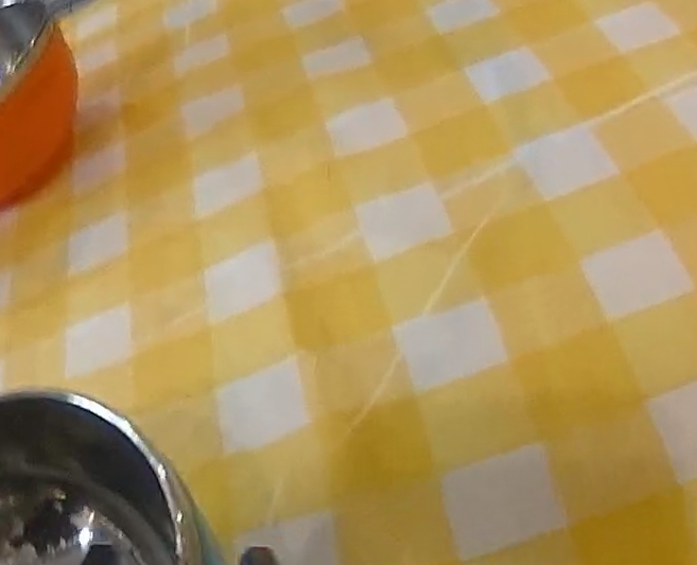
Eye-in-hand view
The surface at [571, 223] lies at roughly twenty-six centimetres from the camera.
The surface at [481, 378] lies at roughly twenty-four centimetres from the camera.
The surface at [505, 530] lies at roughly twenty centimetres from the camera.
